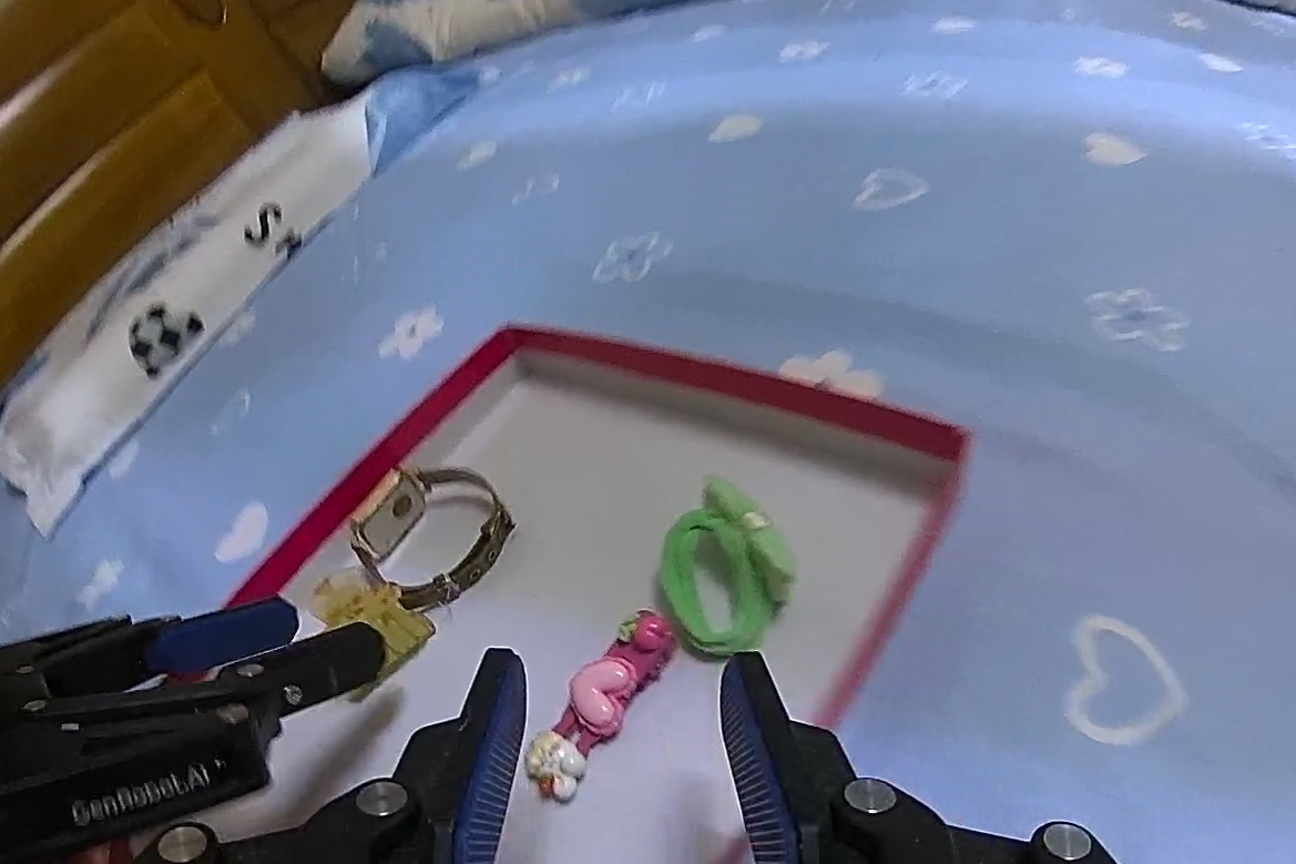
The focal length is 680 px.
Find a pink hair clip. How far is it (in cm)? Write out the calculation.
Pixel: (603, 684)
Endpoints: (538, 785), (659, 614)
Apparent span = √((659 - 538)² + (785 - 614)²) = 209 px
True span ≈ 5.8 cm
Depth = focal length · true span / apparent span = 680 · 5.8 / 209 = 18.9 cm
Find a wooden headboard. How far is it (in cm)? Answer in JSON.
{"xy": [130, 69], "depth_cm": 65.6}
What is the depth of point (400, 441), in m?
0.28
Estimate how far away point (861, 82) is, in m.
0.39
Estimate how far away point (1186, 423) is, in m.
0.17
